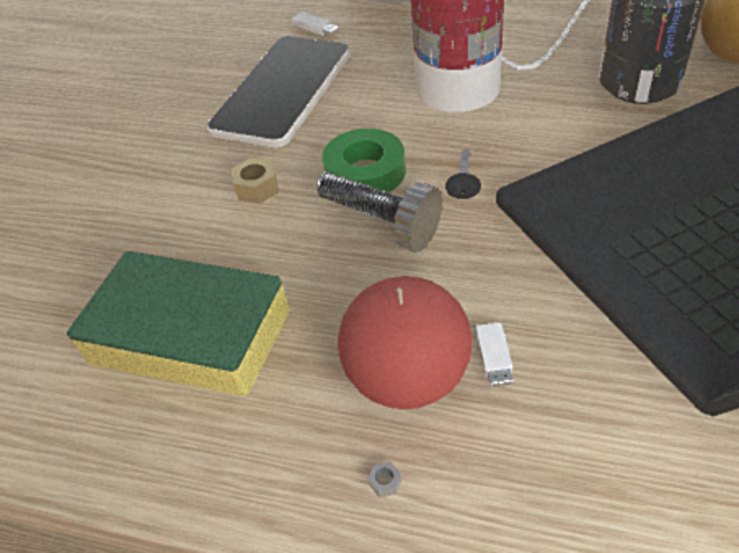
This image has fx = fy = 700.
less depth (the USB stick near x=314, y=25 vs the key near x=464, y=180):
The key
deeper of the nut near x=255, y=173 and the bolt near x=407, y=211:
The nut
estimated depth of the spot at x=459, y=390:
41.7 cm
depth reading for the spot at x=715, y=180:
50.3 cm
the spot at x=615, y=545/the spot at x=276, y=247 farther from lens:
The spot at x=276, y=247
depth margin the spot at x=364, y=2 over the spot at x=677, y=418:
37.1 cm
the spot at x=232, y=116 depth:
62.3 cm
